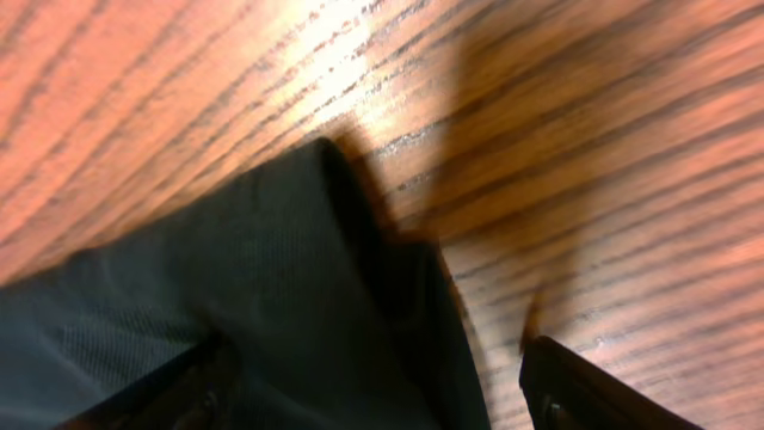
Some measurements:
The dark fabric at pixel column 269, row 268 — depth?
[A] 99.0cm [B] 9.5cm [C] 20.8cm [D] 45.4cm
[B] 9.5cm
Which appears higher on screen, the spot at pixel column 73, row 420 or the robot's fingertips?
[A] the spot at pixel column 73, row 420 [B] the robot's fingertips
[B] the robot's fingertips
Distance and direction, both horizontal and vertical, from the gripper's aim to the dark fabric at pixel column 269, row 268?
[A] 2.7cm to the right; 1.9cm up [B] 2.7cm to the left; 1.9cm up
[B] 2.7cm to the left; 1.9cm up
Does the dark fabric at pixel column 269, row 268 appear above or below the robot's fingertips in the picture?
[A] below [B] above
[B] above
